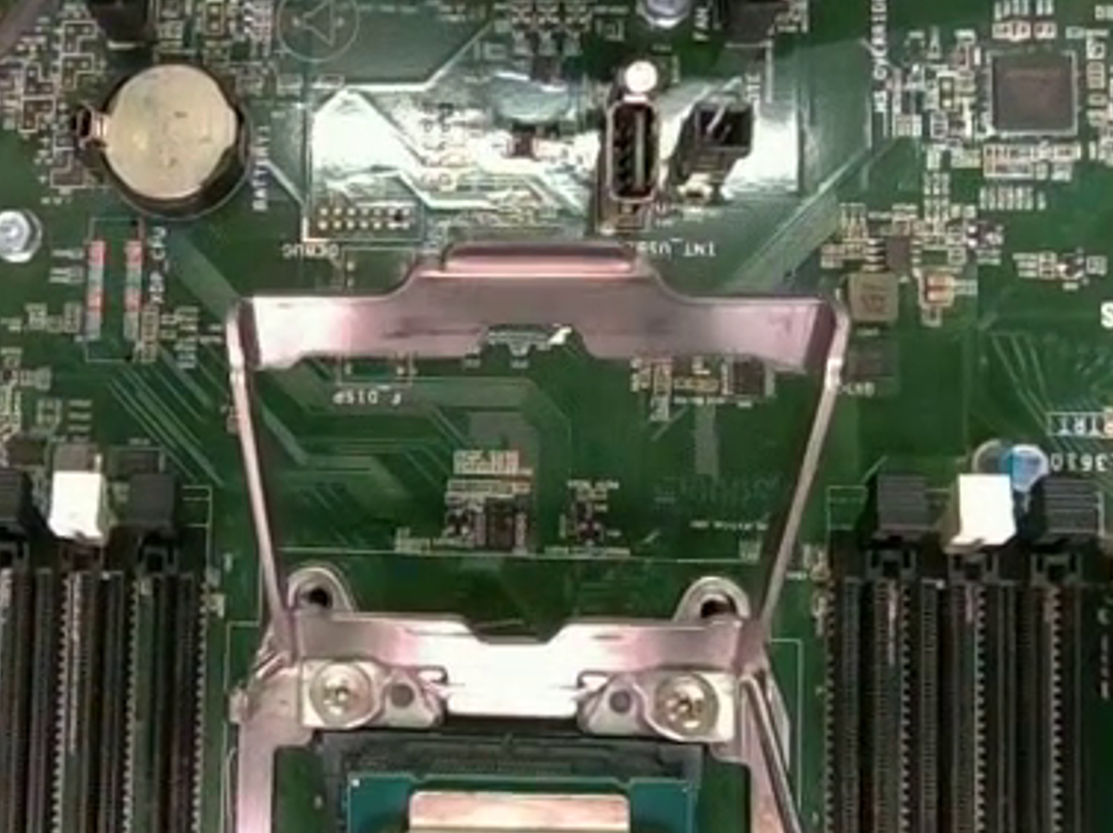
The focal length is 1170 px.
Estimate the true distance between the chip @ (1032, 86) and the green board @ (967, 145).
12 mm
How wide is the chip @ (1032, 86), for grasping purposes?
12 mm
